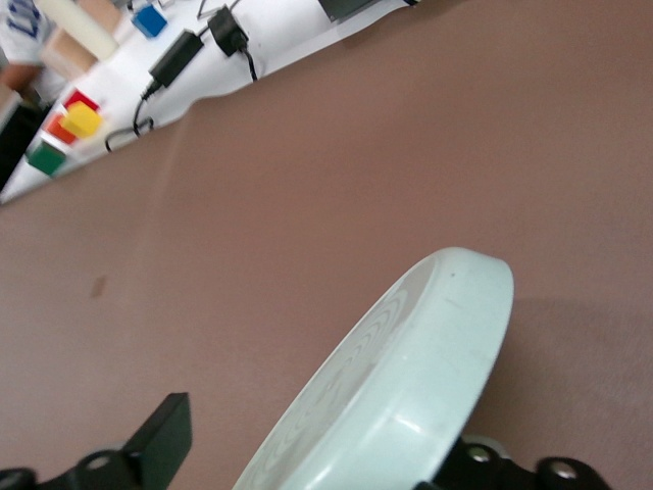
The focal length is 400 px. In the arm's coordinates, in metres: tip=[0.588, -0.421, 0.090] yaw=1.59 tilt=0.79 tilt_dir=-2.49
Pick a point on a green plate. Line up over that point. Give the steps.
Green plate: at (408, 357)
Going straight down, the gripper lands at: (325, 403)
Offset right in the image ~ 0.062 m
Offset up in the image ~ -0.001 m
Image right, in the arm's axes = (cos(yaw), sin(yaw)) = (cos(1.59), sin(1.59)) = (-0.019, 1.000)
Image up, in the arm's axes = (-sin(yaw), cos(yaw)) = (-1.000, -0.019)
Move = offset right * image right + offset up * image up = 0.062 * (-0.019, 1.000) + (-0.001) * (-1.000, -0.019) = (0.000, 0.062) m
Goal = tip + move = (0.588, -0.421) + (0.000, 0.062) = (0.588, -0.359) m
Length of the move = sqrt(0.000**2 + 0.062**2) = 0.062 m
Lined up before the move (within 0.02 m)? 0.062 >= 0.02, so no
